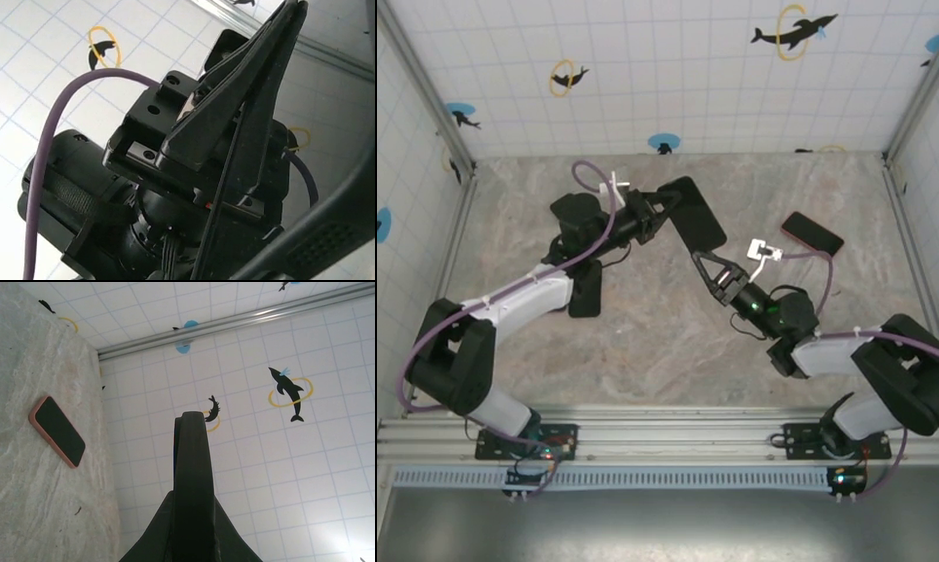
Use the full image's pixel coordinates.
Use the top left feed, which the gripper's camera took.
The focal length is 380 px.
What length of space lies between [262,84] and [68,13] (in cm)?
80.2

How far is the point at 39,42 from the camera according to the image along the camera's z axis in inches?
32.74

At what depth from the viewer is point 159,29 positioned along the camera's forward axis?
0.858 metres

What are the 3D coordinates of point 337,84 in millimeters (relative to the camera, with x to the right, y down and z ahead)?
(28, -11, 71)

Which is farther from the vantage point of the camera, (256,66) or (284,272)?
(256,66)

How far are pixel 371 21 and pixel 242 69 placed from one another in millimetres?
91

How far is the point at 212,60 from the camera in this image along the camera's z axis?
0.793 ft

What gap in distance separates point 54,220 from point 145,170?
10.6cm

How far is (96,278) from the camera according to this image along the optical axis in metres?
0.248

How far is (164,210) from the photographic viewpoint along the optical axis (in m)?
0.203

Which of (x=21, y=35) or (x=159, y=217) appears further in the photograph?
(x=21, y=35)

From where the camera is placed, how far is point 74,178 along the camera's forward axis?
9.63 inches

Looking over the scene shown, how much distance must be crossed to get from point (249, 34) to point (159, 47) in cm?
19.7

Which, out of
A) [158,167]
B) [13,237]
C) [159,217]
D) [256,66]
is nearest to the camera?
[256,66]

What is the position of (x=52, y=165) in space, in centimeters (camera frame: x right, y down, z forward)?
(-8.6, 1.7, 24.6)

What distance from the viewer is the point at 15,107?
31.00 inches

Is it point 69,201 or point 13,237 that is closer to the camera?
point 69,201

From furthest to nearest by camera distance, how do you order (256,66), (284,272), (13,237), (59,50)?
(59,50), (13,237), (256,66), (284,272)

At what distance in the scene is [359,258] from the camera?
0.712 metres

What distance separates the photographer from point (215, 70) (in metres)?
0.194

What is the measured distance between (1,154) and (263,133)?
720 millimetres

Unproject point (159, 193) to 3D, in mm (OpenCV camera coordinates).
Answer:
(-14, 26, 189)

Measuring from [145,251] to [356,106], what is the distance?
0.632ft
